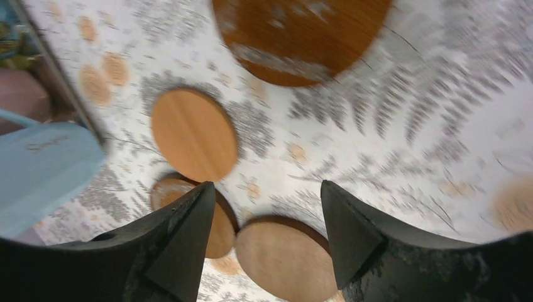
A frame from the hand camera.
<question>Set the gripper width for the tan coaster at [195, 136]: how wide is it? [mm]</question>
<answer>I'd estimate 86 millimeters.</answer>
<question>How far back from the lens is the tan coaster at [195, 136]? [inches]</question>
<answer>9 inches or so.</answer>
